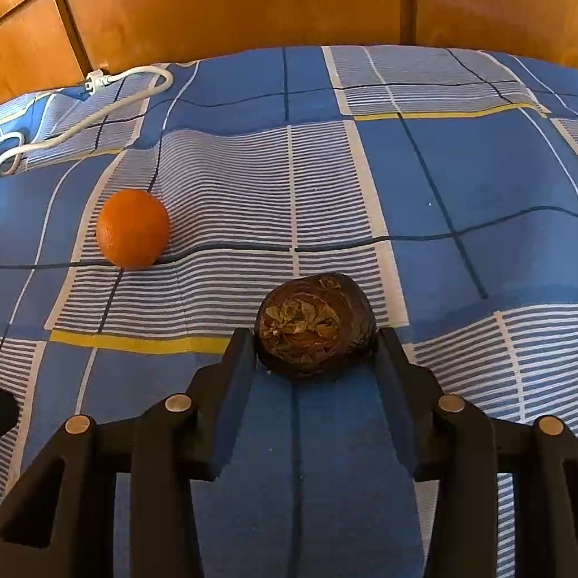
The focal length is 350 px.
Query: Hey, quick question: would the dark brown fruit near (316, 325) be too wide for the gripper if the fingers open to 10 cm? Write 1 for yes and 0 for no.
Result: 0
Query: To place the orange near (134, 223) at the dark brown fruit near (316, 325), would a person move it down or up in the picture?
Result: down
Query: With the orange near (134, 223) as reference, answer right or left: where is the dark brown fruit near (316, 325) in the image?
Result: right
